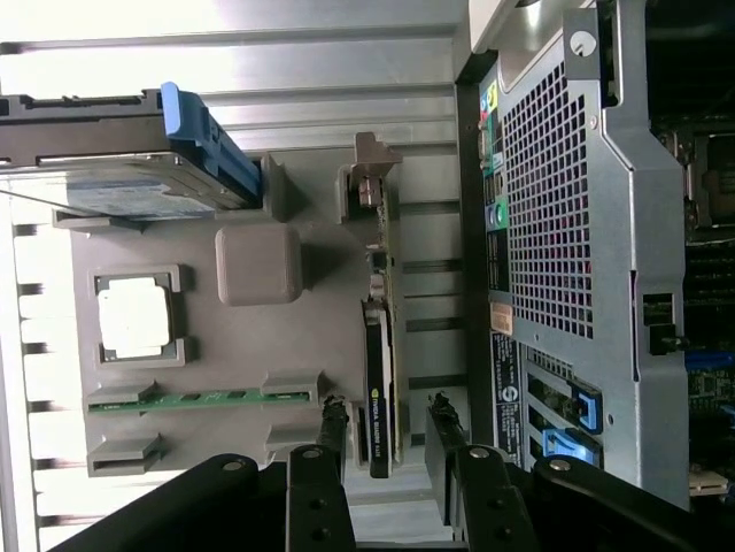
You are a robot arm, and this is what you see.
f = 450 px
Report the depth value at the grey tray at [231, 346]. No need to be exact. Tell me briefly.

301 mm, roughly.

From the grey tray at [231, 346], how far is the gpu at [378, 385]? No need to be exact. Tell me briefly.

Around 121 mm.

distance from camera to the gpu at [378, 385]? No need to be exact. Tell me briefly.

Approximately 229 mm.

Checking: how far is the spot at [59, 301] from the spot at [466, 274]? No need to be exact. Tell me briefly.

approx 274 mm

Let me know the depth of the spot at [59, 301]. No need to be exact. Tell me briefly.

Close to 303 mm.

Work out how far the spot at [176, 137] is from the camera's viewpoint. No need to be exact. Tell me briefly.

Roughly 144 mm.

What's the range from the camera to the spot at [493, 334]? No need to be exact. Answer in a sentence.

I'd estimate 294 mm.

